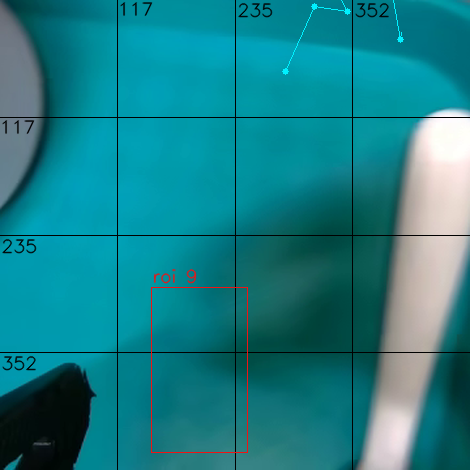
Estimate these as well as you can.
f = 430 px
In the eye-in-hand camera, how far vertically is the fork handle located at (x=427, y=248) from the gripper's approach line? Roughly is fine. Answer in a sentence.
The fork handle located at (x=427, y=248) is 18 millimeters up.
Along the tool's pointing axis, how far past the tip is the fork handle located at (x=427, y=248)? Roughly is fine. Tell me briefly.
Approx. 34 millimeters.
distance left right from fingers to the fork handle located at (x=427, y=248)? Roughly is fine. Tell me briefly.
Around 39 millimeters right.
